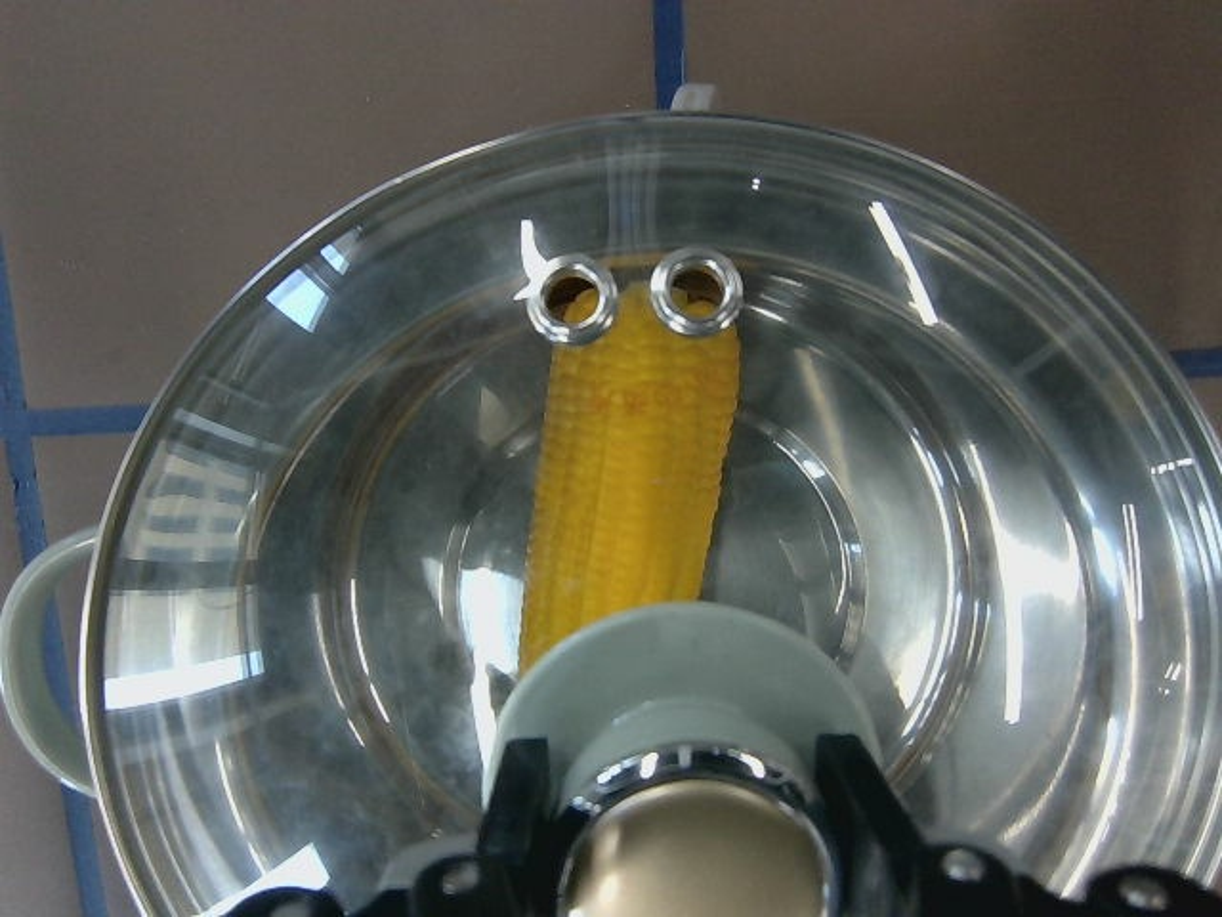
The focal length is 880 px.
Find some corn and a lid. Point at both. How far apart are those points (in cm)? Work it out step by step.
Corn: pixel (642, 402), depth ≈ 21.7 cm
Lid: pixel (974, 482), depth ≈ 25.0 cm
Gap in the image plane ≈ 9.7 cm
Depth gap = 25.0 - 21.7 = 3.3 cm
Straight-line distance = √(gap in the image plane² + depth gap²) = √(9.7² + 3.3²) = 10.2 cm
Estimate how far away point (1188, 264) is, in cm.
30.6
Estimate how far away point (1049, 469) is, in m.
0.212
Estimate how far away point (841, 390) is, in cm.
26.5
